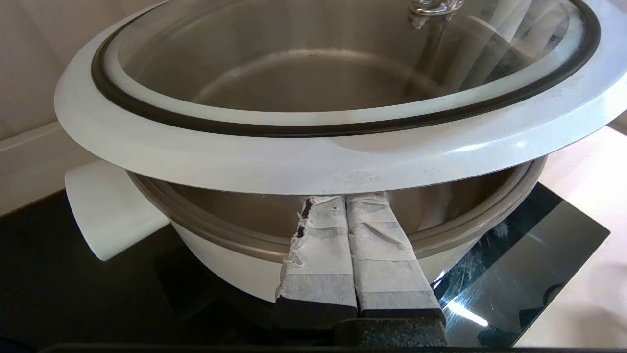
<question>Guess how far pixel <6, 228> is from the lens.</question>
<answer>From the viewpoint of this photo, pixel <6, 228> is 30.0 cm away.</answer>
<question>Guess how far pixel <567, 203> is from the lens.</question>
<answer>From the viewpoint of this photo, pixel <567, 203> is 30.6 cm away.</answer>
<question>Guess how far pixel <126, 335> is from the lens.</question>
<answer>From the viewpoint of this photo, pixel <126, 335> is 23.9 cm away.</answer>
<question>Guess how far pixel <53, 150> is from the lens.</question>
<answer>From the viewpoint of this photo, pixel <53, 150> is 34.0 cm away.</answer>
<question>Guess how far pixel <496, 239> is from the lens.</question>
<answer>From the viewpoint of this photo, pixel <496, 239> is 28.5 cm away.</answer>
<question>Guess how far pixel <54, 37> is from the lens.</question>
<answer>From the viewpoint of this photo, pixel <54, 37> is 30.5 cm away.</answer>
